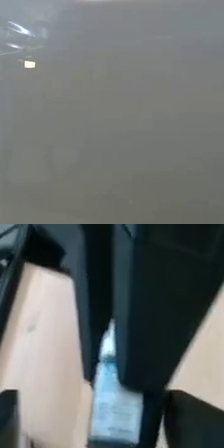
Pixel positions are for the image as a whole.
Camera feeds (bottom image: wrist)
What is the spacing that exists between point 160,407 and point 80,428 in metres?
0.268

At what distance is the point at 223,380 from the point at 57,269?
5.93 inches

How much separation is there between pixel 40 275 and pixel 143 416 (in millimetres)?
473

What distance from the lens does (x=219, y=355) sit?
315mm

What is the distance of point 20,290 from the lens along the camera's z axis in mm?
570

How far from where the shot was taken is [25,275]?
1.918 feet

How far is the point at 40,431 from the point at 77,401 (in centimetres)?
4.9

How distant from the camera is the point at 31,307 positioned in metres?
0.527

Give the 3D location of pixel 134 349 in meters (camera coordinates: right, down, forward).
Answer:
(0.005, 0.003, 0.104)

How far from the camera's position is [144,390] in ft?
0.344

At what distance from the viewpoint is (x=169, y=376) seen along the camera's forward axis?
0.107m

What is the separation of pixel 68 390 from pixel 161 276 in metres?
0.306

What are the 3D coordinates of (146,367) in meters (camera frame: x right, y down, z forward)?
(0.008, 0.008, 0.105)

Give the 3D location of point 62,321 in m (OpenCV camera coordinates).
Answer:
(-0.056, -0.016, 0.467)

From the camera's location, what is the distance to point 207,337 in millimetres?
330

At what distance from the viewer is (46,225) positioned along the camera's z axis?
0.517 ft

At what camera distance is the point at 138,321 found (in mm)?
104
